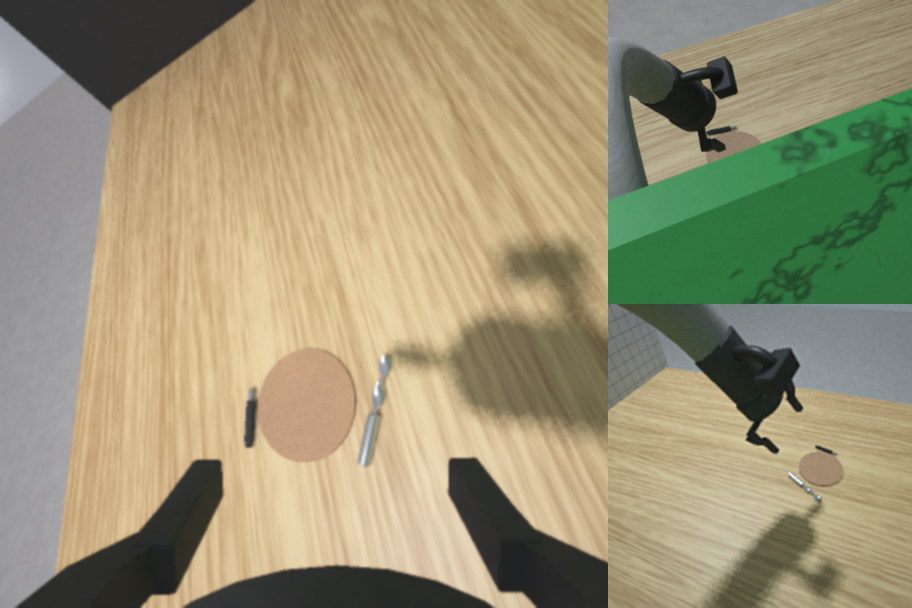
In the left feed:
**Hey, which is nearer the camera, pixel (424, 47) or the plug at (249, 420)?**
The plug at (249, 420).

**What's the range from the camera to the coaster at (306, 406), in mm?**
276 mm.

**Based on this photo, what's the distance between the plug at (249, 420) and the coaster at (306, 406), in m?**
0.056 m.

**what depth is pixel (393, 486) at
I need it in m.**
0.228 m.

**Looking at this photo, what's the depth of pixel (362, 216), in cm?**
32.0 cm.

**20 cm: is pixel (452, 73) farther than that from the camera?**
Yep.

